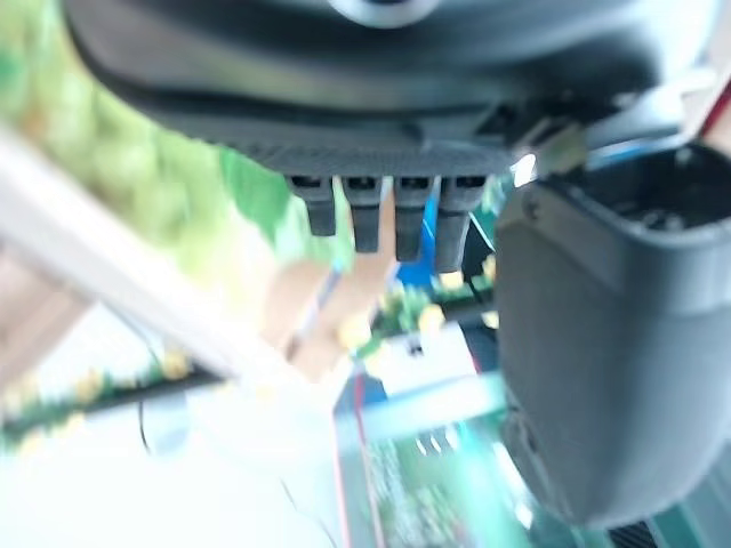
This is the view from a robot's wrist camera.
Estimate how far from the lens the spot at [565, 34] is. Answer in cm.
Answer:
Approximately 4.0 centimetres.
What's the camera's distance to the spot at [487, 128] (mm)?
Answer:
The camera is 53 millimetres from the spot at [487, 128].
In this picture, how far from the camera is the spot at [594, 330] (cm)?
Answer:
I'd say 6.4 centimetres.
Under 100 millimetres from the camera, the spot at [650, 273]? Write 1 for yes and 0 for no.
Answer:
1
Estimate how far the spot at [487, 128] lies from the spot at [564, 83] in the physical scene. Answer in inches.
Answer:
I'd say 0.4 inches.
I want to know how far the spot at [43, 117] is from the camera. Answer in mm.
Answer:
Estimated at 156 millimetres.
